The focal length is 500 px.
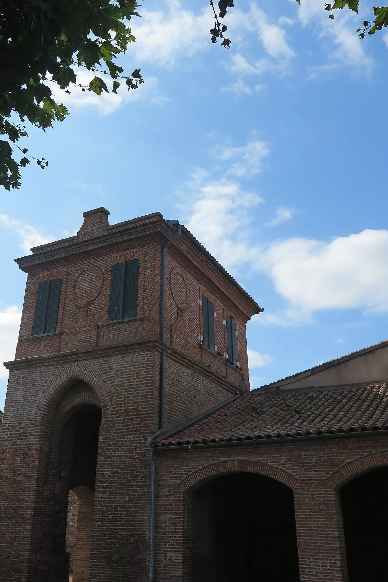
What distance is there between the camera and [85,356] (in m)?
13.5

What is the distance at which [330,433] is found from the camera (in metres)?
9.95

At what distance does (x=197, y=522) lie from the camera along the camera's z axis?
40.6 feet

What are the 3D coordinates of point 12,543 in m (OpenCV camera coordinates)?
(-4.46, 6.22, 12.36)

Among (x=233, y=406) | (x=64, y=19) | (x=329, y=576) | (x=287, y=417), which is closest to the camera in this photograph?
(x=64, y=19)

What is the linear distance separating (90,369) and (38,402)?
5.82 ft

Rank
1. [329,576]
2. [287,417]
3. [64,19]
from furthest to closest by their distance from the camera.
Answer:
1. [287,417]
2. [329,576]
3. [64,19]

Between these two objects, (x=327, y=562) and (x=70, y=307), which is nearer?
(x=327, y=562)

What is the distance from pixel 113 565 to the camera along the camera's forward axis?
11250 mm

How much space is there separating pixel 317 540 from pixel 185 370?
5717 millimetres

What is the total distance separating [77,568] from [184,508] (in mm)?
7693

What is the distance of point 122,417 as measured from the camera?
12.4 metres

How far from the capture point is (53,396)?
13.6m

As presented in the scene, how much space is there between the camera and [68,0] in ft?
15.6

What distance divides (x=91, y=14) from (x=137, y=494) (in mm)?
9926

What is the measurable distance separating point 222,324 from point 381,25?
13203 millimetres

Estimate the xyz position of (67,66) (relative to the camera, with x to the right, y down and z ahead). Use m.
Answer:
(-1.41, -2.51, 5.54)

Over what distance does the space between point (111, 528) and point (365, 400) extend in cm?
661

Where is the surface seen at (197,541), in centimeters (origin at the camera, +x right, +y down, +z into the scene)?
(7, 605, 1226)

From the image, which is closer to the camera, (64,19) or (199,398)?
(64,19)

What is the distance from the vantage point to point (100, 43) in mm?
5789

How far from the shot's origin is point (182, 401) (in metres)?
13.6

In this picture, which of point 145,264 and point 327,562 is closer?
point 327,562
